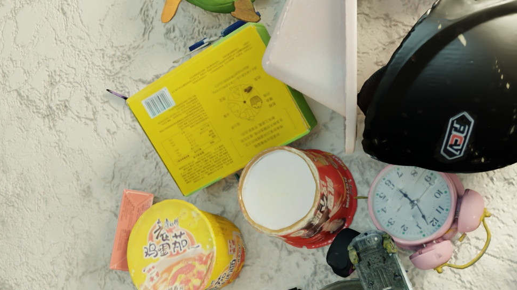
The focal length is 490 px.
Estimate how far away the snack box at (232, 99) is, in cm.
67.0
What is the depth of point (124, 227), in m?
0.715
